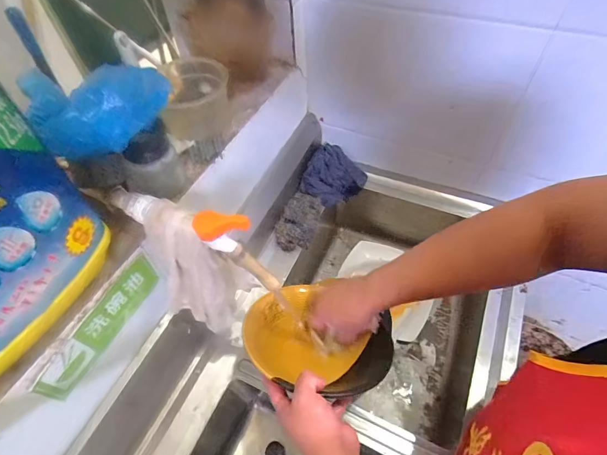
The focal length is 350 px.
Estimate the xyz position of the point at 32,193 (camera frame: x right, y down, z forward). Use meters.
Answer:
(-0.258, -0.032, 0.327)

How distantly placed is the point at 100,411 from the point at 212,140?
0.46 meters

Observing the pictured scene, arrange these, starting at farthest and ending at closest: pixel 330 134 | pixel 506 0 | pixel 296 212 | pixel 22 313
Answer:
pixel 330 134
pixel 296 212
pixel 506 0
pixel 22 313

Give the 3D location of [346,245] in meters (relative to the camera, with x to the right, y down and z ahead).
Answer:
(0.130, 0.054, 1.066)

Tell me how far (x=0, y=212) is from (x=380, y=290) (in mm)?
434

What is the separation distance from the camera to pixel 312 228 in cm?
81.9

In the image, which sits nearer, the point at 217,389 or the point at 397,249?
the point at 217,389

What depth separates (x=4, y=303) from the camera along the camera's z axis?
1.098 feet

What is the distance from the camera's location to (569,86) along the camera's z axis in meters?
0.60

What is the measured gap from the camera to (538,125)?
2.232ft

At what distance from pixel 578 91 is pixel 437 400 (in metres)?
0.69

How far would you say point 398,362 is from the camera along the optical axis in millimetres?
874

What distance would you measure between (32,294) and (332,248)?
79.4cm

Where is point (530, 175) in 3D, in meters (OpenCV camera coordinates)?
(0.491, -0.114, 0.762)

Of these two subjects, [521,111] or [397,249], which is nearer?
[521,111]

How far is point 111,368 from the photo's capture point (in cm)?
53.4

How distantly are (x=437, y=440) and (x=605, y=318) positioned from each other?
682 mm

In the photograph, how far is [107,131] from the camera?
0.48 m

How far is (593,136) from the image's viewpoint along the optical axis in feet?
2.16

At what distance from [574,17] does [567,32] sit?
0.02m

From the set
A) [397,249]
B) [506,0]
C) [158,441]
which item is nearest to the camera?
[506,0]

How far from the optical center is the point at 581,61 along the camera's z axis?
1.839ft
